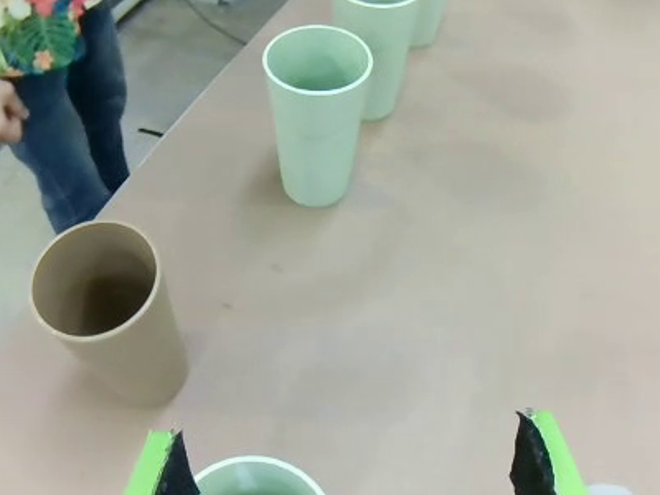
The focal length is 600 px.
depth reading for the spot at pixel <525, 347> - 510 mm
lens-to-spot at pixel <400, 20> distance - 532 mm
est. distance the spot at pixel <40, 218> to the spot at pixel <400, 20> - 1466 mm
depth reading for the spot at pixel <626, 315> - 530 mm
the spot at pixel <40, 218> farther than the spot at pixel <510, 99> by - 971 mm
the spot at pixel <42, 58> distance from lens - 783 mm
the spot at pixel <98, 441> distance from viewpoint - 447 mm
